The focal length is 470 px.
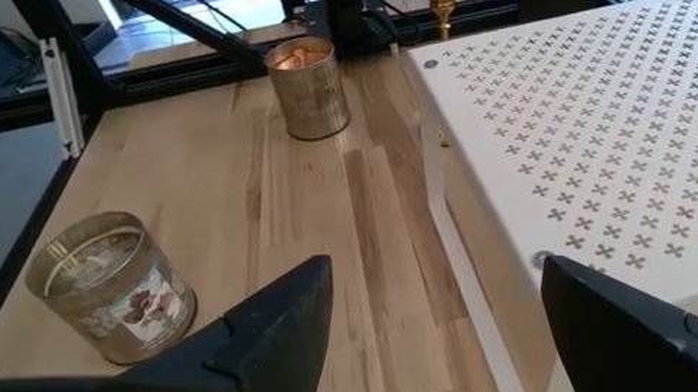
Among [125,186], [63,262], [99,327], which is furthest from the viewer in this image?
[125,186]

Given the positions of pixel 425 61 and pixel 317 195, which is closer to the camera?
pixel 425 61

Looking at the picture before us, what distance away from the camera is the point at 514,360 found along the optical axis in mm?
306

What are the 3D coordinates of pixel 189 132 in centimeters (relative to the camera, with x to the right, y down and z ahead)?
(-19.5, -7.9, 60.9)

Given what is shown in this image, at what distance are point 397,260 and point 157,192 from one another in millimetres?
286

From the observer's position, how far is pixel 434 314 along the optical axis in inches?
13.61

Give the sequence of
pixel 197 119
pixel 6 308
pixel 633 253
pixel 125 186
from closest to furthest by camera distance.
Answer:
pixel 633 253 → pixel 6 308 → pixel 125 186 → pixel 197 119

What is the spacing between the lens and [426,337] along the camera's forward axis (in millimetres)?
333

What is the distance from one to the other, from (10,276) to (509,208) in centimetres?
47.6

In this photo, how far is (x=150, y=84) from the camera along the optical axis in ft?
2.290

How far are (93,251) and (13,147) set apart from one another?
0.403m

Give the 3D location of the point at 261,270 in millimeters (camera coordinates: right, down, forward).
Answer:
(-74, 64, 415)

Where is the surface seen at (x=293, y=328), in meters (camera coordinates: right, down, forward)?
(-0.009, 0.022, 0.078)

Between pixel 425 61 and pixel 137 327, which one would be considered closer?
pixel 425 61

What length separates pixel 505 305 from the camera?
1.105 feet

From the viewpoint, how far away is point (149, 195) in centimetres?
52.7

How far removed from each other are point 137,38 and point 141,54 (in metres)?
2.773

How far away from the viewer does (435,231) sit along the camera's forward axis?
1.331 feet

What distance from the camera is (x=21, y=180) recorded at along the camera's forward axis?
1.967 ft

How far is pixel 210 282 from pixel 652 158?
13.65 inches

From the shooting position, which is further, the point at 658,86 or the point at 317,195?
the point at 317,195

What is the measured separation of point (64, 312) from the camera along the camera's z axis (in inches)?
12.94

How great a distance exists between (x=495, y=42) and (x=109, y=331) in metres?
0.329
